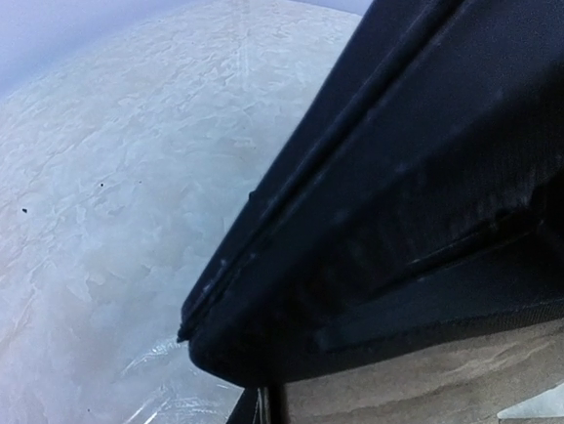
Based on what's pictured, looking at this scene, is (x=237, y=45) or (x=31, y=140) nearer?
(x=31, y=140)

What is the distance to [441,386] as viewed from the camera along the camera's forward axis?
13.9cm

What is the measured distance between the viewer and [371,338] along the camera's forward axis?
0.04m

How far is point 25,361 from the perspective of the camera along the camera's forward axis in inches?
5.38

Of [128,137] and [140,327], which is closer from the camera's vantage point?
[140,327]

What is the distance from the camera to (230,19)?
460 millimetres

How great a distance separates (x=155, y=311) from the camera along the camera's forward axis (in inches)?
6.44

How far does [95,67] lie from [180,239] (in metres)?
0.31

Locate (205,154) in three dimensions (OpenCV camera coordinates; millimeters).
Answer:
(-56, -41, 244)

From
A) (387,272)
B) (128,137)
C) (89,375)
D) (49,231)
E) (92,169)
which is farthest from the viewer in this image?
(128,137)

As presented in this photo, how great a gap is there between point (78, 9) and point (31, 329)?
46.7 centimetres

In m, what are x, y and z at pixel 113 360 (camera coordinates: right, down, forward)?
(-0.083, 0.072, 0.144)

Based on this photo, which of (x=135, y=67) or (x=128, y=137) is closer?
(x=128, y=137)

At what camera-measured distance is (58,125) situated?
277mm

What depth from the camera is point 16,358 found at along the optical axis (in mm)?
137

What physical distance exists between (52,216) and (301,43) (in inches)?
13.26

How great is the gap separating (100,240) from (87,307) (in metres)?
0.04

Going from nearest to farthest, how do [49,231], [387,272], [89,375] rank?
[387,272] → [89,375] → [49,231]

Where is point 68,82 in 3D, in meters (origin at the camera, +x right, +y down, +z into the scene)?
(-0.256, -0.156, 0.339)

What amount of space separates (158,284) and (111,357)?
1.83 inches

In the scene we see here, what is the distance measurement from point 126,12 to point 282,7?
0.26 meters

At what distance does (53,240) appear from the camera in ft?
0.62

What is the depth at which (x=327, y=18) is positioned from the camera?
0.47m
